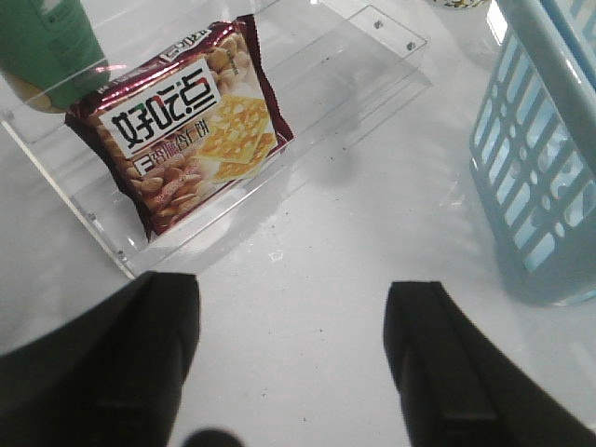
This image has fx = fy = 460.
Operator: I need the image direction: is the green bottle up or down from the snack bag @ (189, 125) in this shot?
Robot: up
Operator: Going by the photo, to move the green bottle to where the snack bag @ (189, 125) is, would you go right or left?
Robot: right
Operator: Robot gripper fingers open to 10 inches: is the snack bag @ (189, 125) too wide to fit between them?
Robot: no
